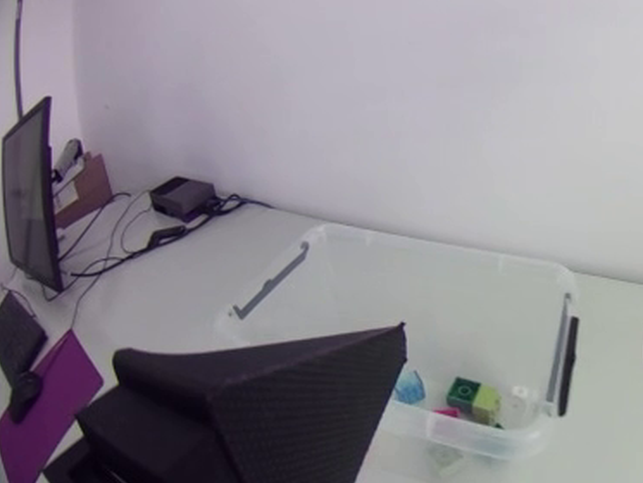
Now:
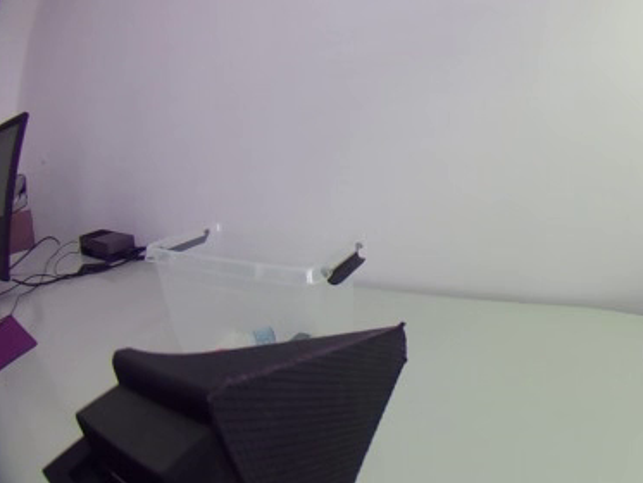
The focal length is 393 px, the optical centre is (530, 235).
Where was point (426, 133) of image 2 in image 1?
[625, 76]
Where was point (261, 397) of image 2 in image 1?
on the gripper
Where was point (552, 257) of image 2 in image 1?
out of view
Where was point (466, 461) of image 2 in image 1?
out of view
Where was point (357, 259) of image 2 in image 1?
[575, 334]
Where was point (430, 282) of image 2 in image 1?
[607, 263]
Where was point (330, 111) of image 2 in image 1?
[476, 32]
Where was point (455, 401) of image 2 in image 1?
out of view
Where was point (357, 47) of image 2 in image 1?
out of view
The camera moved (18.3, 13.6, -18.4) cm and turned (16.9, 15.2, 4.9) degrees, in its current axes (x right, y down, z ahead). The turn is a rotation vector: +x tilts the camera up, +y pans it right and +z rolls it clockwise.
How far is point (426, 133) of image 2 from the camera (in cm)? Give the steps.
Match in image 1: (625, 76)
Lens distortion: too large to triangulate
Depth by eye: about 74.5 cm
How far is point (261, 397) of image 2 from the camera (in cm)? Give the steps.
Match in image 1: it moves with the camera, so can't triangulate
Depth by eye: about 4.5 cm
